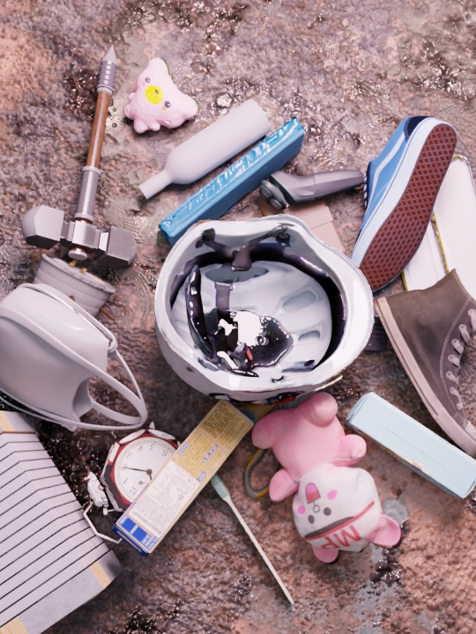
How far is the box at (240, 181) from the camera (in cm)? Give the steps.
Edge pixels: (165, 239), (303, 127)
Real size ≈ 23.8 cm
Size in pixels = √((303 - 165)² + (239 - 127)²) = 178 px
Focal length ≈ 810 px
Distance from the camera = focal length × real size / size in pixels = 810 × 23.8 / 178 = 108.3 cm
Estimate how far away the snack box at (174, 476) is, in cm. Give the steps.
Edge pixels: (238, 408), (128, 543)
Real size ≈ 21.4 cm
Size in pixels = √((238 - 128)² + (543 - 408)²) = 174 px
Distance from the camera = focal length × real size / size in pixels = 810 × 21.4 / 174 = 99.6 cm
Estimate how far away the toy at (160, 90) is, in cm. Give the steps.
Edge pixels: (149, 60), (192, 118)
Real size ≈ 9.9 cm
Size in pixels = √((192 - 149)² + (118 - 60)²) = 72 px
Distance from the camera = focal length × real size / size in pixels = 810 × 9.9 / 72 = 111.4 cm
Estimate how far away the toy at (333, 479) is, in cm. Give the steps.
Edge pixels: (296, 405), (357, 552)
Real size ≈ 20.0 cm
Size in pixels = √((357 - 296)² + (552 - 405)²) = 159 px
Distance from the camera = focal length × real size / size in pixels = 810 × 20.0 / 159 = 101.9 cm
